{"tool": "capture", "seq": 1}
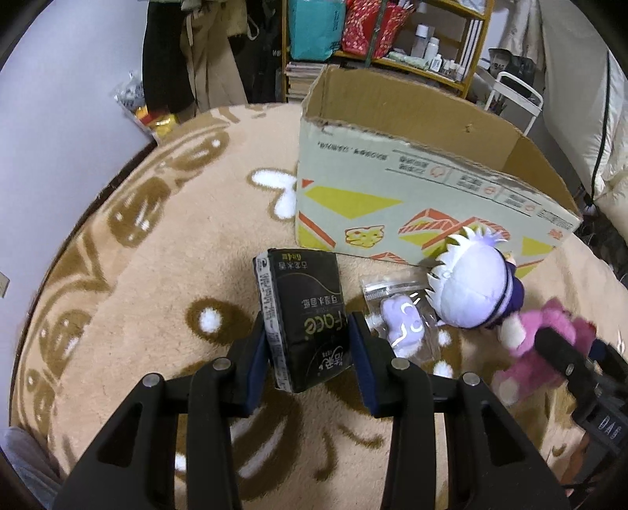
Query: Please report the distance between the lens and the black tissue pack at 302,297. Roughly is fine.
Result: 10 centimetres
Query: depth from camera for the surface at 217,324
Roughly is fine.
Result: 16 centimetres
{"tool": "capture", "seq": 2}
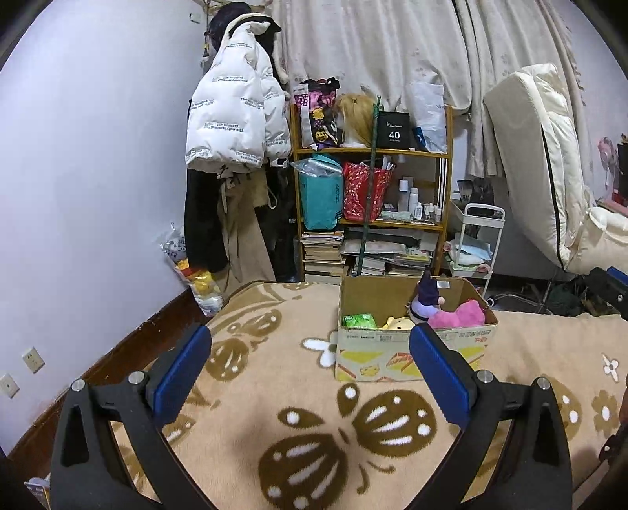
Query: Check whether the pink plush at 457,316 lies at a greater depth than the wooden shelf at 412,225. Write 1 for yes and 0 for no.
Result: 0
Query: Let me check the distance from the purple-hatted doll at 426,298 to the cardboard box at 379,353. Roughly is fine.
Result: 13 centimetres
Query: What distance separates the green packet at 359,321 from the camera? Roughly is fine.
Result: 41 centimetres
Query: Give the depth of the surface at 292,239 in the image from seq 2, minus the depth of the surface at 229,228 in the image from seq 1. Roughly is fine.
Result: 101 centimetres
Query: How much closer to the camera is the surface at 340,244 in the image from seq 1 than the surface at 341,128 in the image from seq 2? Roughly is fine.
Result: 82 centimetres
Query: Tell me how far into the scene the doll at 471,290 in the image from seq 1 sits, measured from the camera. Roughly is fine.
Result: 13 centimetres
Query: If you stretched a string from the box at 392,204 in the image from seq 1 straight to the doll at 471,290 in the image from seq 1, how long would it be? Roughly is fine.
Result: 8 centimetres
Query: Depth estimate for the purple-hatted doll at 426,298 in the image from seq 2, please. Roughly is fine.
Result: 36 centimetres
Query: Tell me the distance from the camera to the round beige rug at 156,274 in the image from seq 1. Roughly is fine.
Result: 18 centimetres
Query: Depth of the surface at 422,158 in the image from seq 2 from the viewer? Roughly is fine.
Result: 110 centimetres
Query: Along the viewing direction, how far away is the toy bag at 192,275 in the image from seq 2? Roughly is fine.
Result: 106 centimetres
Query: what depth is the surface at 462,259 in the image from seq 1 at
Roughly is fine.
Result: 14 centimetres
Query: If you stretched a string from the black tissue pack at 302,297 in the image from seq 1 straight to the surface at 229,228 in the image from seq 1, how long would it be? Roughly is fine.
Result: 13 centimetres
